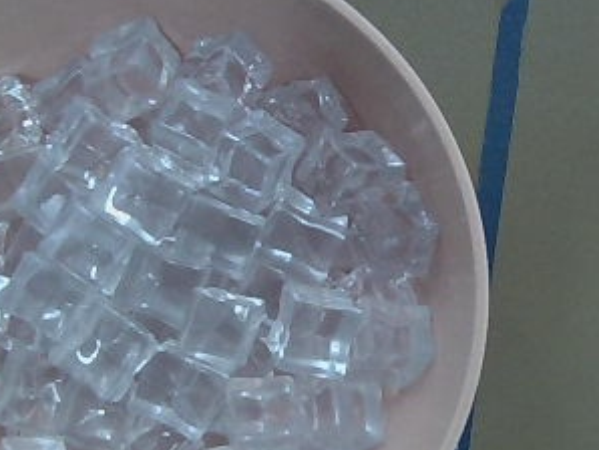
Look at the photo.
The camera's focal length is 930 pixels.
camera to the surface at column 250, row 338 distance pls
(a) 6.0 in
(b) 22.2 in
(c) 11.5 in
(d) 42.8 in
c
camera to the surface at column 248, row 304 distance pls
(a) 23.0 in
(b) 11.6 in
b
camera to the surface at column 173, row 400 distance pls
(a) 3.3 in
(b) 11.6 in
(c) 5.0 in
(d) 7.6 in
b
